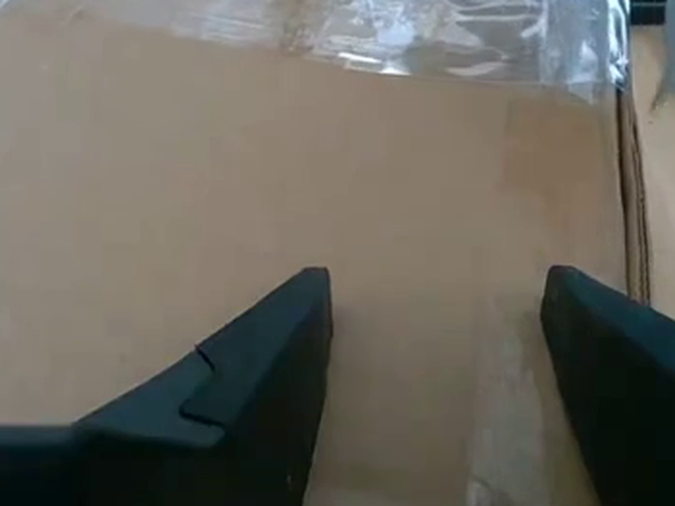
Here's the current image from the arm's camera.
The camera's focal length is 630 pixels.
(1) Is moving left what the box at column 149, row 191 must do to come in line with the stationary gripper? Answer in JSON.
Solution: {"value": false}
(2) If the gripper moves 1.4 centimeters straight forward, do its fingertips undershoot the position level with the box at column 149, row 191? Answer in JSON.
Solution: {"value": true}
